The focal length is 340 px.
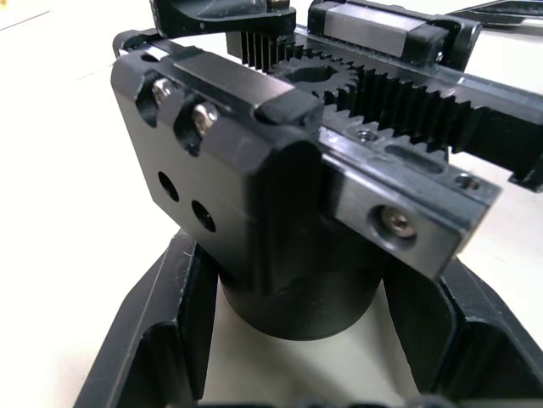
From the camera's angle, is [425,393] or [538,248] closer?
[425,393]

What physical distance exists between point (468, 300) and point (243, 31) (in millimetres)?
74

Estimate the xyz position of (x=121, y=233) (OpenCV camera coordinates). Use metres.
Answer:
(-0.051, 0.011, 0.115)

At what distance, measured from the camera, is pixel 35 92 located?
0.197 m

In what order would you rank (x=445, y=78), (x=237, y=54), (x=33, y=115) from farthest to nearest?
(x=33, y=115), (x=237, y=54), (x=445, y=78)

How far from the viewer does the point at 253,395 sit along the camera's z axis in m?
0.080

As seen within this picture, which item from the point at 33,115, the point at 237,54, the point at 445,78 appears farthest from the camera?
the point at 33,115

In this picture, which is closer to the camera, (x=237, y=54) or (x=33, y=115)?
(x=237, y=54)

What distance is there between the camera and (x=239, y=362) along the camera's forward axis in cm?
8.5

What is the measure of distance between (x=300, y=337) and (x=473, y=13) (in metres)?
0.269

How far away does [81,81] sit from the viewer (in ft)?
0.667

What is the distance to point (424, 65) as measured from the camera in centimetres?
6.2

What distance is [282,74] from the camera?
62 mm

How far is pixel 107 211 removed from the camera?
0.123 metres

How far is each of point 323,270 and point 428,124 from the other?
32 mm

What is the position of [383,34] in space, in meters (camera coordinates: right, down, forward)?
(0.022, -0.032, 0.063)

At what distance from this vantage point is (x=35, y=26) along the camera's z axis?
0.916ft

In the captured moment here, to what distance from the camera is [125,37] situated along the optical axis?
0.213ft

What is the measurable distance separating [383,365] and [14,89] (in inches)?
9.53

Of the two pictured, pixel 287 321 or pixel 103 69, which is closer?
pixel 287 321

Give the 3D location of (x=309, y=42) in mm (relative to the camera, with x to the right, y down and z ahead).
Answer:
(8, -34, 70)

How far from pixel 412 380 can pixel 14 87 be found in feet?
0.832

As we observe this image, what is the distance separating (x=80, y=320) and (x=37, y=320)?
0.041 ft
